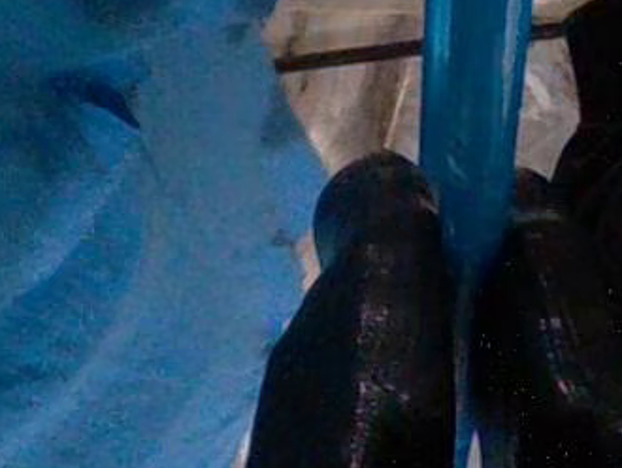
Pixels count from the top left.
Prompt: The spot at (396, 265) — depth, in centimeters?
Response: 7.1

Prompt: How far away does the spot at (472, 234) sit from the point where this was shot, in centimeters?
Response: 7.7

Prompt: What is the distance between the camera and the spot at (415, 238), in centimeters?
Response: 7.5

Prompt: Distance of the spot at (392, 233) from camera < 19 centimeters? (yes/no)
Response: yes

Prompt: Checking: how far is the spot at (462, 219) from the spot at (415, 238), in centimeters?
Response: 0.6

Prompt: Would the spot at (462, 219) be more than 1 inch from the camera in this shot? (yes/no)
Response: yes

